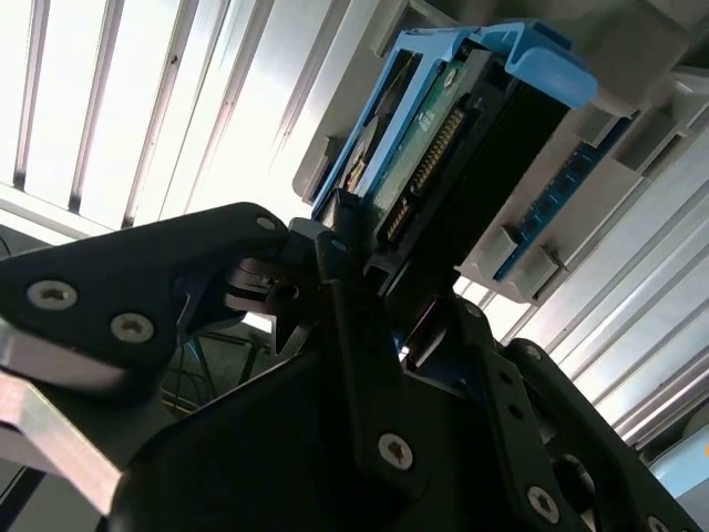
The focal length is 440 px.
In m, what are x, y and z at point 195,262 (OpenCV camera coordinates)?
(-0.031, 0.000, 0.088)

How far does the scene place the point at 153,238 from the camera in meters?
0.087

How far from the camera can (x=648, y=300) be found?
0.355 meters

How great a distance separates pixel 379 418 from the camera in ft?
0.227

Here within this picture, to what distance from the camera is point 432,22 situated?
0.790ft

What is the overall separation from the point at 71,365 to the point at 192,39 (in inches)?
10.51

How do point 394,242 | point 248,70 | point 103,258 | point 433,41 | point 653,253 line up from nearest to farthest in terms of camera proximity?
point 103,258 → point 394,242 → point 433,41 → point 248,70 → point 653,253

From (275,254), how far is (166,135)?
238 millimetres

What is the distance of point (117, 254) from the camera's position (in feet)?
0.259

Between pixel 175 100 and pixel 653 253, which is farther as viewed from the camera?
pixel 653 253

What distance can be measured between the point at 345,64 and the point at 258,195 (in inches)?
4.28

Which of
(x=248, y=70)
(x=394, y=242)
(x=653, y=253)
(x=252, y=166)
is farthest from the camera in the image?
(x=653, y=253)

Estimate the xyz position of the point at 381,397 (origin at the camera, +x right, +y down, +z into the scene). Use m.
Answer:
(0.005, 0.022, 0.074)

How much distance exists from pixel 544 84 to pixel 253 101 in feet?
0.771

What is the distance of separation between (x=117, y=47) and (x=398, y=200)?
0.255m

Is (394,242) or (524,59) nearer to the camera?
(524,59)

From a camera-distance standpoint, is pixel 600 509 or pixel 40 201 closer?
pixel 600 509

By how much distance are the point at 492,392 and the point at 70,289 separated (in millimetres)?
78

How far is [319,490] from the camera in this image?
62mm

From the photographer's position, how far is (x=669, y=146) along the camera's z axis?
10.46 inches

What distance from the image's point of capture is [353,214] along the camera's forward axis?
145 millimetres

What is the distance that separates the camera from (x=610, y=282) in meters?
0.348

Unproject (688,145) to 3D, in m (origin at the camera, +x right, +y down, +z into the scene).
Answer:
(0.226, -0.079, 0.291)
